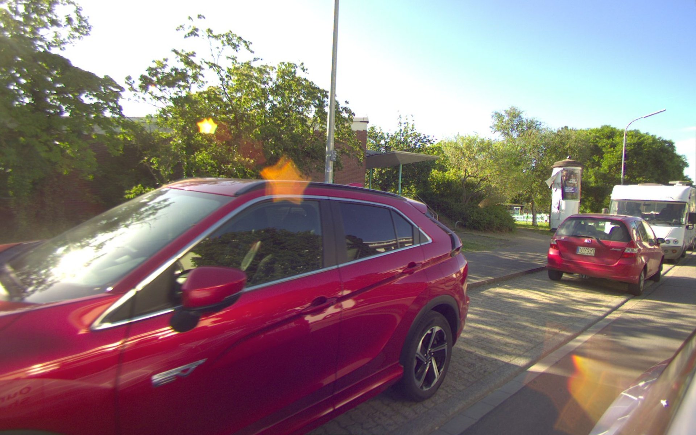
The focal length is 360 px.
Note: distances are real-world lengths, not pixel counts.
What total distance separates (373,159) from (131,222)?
20412 mm

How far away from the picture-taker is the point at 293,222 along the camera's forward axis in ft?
6.72

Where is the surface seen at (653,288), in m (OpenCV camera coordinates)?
(6.40, 1.50, 7.44)

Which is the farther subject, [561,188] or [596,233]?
[561,188]

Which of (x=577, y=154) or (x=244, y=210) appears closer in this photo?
(x=244, y=210)

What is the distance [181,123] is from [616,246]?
35.9 ft

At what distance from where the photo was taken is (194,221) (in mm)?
1713

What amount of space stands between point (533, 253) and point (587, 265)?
3.47 m

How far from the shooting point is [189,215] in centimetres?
182

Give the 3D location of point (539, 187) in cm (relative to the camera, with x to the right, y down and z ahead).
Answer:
(1423, -178, 2613)

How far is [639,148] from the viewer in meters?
28.1

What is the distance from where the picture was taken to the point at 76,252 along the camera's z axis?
1.66m

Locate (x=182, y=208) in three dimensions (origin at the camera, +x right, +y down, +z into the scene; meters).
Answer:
(-0.82, -0.03, 1.85)

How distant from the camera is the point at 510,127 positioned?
28.4 m

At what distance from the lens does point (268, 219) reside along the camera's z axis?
2.00 meters

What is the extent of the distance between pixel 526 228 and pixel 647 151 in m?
14.9

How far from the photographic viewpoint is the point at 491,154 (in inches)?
700

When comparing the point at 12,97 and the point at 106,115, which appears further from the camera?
the point at 106,115

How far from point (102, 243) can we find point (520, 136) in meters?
29.7

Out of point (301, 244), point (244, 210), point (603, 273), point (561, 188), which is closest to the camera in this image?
point (244, 210)

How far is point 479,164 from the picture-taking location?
18.0m

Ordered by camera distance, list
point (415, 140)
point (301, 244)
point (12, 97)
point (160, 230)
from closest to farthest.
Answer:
point (160, 230)
point (301, 244)
point (12, 97)
point (415, 140)

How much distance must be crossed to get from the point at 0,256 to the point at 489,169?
18.3 meters
